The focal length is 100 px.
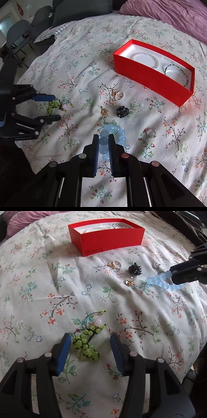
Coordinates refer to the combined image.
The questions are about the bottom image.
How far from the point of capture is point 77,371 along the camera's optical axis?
0.335 ft

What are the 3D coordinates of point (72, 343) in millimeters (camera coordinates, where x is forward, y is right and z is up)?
(114, -37, -36)

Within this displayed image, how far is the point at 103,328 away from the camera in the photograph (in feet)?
0.422

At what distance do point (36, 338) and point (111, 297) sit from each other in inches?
4.98

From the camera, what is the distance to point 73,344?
114 millimetres

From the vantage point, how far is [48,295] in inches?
5.42

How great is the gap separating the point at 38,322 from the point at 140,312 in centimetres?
15.1

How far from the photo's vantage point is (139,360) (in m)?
0.072

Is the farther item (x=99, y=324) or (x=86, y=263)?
(x=86, y=263)

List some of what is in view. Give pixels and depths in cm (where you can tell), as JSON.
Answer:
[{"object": "flowered bedspread", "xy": [14, 300], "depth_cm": 13.2}, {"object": "green bead bracelet", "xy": [87, 340]}]

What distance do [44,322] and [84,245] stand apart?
0.520 feet

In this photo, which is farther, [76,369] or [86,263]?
[86,263]

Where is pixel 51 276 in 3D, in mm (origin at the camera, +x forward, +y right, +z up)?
(149, -93, 68)

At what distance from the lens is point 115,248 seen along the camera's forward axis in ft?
0.646

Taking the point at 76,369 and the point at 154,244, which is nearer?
the point at 76,369

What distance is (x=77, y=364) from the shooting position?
0.106 m

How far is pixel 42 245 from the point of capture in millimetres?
187

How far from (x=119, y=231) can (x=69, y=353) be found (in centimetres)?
24.6
